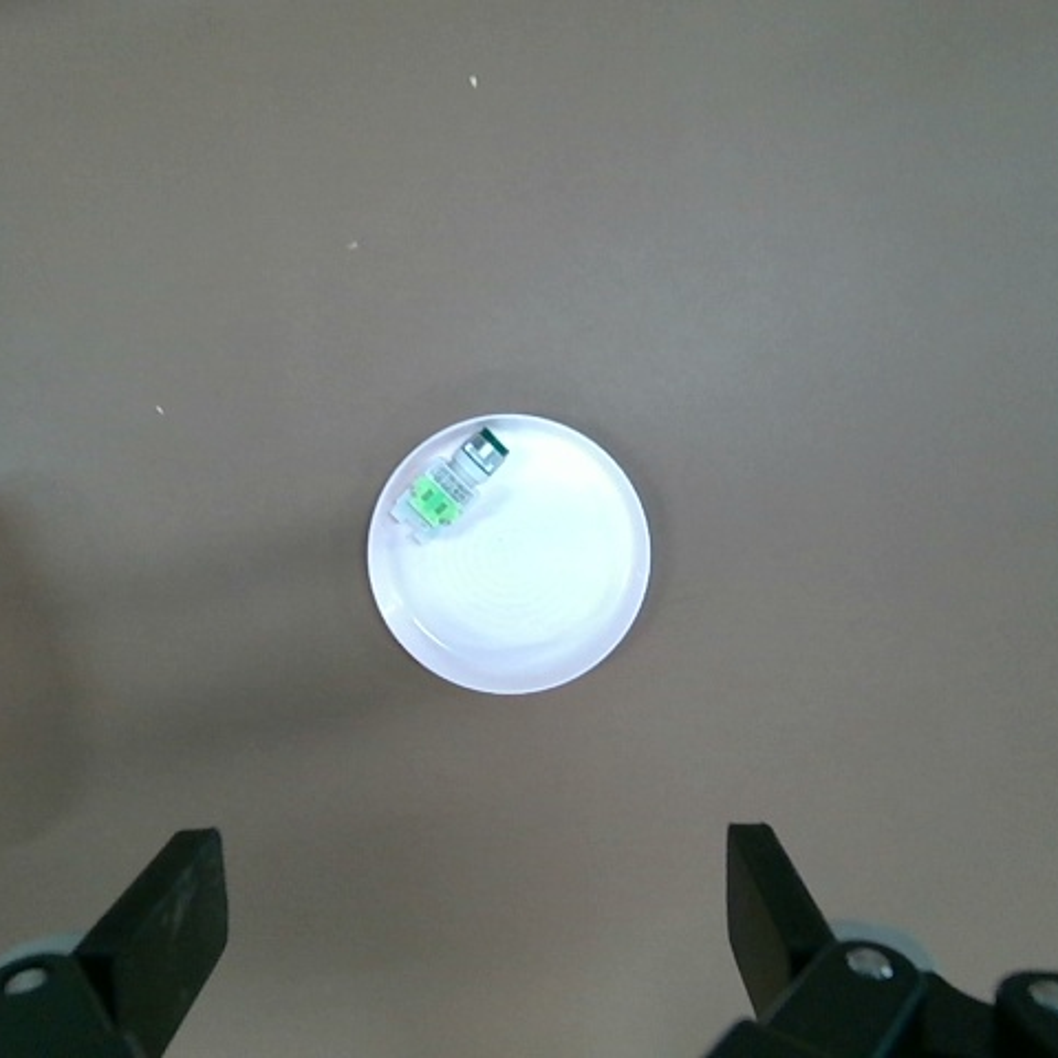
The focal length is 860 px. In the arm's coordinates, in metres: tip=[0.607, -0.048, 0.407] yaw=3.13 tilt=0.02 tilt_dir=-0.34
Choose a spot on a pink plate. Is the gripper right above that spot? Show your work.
Pink plate: at (547, 605)
Spot straight below the gripper: (522, 554)
Gap right in the picture: about 0.016 m
Gap up in the picture: about -0.035 m
Picture right, in the arm's axes = (cos(yaw), sin(yaw)) = (cos(3.13), sin(3.13)) = (-1.000, 0.012)
Picture up, in the arm's axes = (-sin(yaw), cos(yaw)) = (-0.012, -1.000)
Move = gap right * picture right + gap up * picture up = 0.016 * (-1.000, 0.012) + (-0.035) * (-0.012, -1.000) = (-0.016, 0.035) m
Target = tip + move = (0.607, -0.048) + (-0.016, 0.035) = (0.591, -0.013) m
Distance to move = sqrt((-0.016)^2 + 0.035^2) = 0.038 m
Lined up (within 0.02 m)? 0.038 >= 0.02, so no
